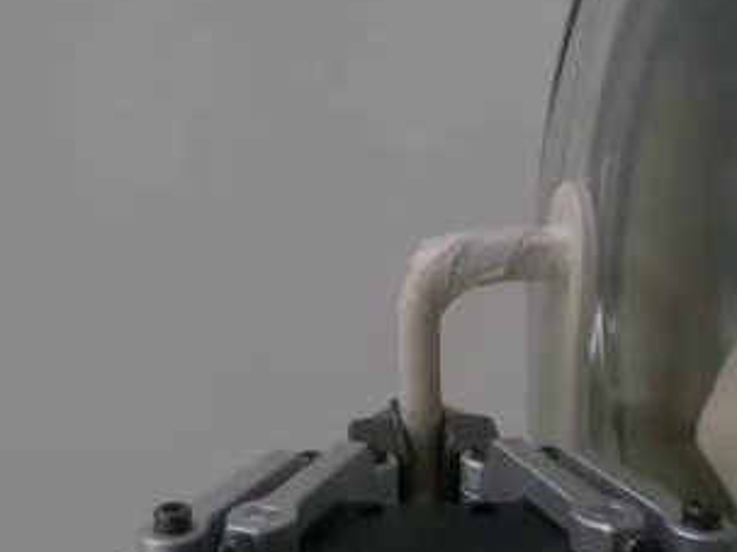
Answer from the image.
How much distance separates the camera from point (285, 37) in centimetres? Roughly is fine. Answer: 52
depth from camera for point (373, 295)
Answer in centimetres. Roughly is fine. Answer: 51
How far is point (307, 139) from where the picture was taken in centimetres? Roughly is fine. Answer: 51
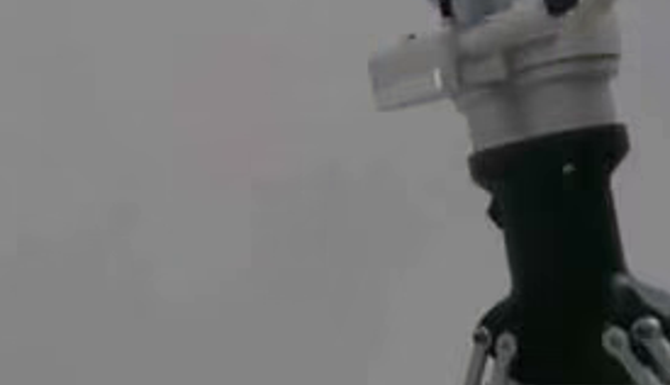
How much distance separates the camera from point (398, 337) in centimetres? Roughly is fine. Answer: 71
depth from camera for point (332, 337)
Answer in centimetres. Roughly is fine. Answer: 70
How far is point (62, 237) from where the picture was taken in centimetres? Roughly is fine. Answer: 64
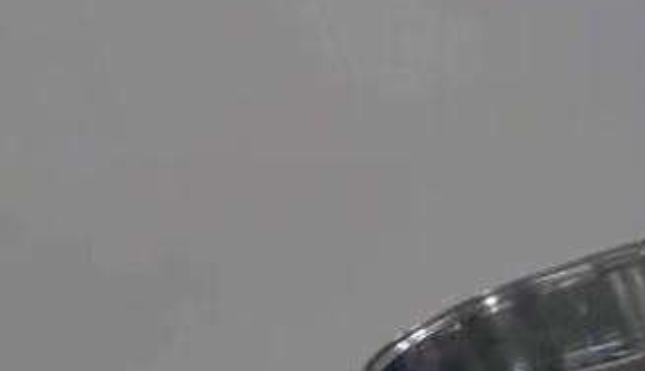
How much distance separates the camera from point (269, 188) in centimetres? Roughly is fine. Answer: 69
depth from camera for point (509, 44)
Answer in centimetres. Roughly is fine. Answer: 83
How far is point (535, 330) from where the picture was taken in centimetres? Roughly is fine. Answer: 52
